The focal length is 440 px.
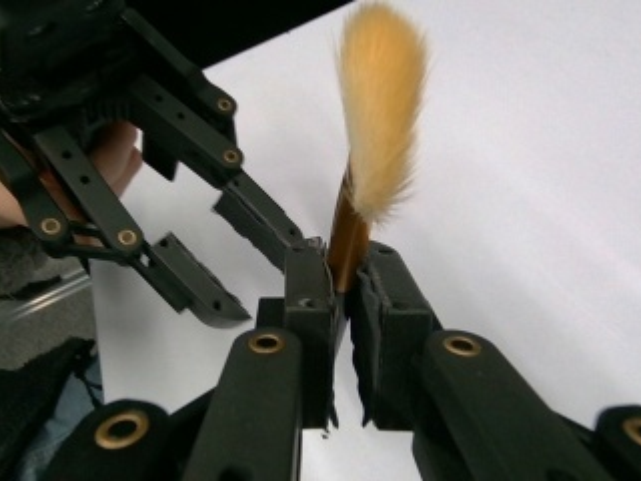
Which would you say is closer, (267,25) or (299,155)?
(299,155)

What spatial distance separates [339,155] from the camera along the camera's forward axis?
0.337 metres

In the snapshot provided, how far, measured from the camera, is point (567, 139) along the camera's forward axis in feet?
0.977

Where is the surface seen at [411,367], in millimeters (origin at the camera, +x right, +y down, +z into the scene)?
(15, 22, 75)

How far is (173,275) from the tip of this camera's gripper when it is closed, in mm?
64

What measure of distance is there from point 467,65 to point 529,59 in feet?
0.153

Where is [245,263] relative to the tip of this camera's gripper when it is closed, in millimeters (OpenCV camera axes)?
(-53, 9, 178)

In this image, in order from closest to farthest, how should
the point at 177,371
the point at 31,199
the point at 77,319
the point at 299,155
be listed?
the point at 31,199 → the point at 177,371 → the point at 299,155 → the point at 77,319

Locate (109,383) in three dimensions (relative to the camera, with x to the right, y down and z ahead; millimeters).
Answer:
(-127, 86, 254)

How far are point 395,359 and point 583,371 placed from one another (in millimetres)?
176

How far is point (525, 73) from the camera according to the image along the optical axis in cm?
35.0

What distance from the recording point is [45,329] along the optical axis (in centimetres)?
117.2

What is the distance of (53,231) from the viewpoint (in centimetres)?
14.3

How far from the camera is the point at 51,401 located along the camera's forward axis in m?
0.332

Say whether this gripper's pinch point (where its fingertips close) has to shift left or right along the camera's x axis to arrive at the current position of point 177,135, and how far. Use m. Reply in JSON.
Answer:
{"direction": "left", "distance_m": 0.058}

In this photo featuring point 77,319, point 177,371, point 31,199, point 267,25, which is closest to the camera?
point 31,199

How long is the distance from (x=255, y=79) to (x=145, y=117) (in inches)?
11.15

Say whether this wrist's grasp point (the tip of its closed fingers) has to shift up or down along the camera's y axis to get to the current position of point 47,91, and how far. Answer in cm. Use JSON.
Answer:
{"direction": "up", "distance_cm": 6.0}

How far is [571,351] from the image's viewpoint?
0.215 meters

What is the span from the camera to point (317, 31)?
46.3 centimetres

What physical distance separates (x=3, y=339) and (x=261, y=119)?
1.229 meters

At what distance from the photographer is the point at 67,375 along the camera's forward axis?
1.151 ft

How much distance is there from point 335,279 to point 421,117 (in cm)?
28.0

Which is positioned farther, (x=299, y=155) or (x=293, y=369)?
(x=299, y=155)

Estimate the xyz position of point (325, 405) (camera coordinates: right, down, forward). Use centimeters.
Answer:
(0.1, 2.9, 7.7)

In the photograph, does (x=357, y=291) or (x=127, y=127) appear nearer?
(x=357, y=291)

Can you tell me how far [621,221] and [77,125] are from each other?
27.8cm
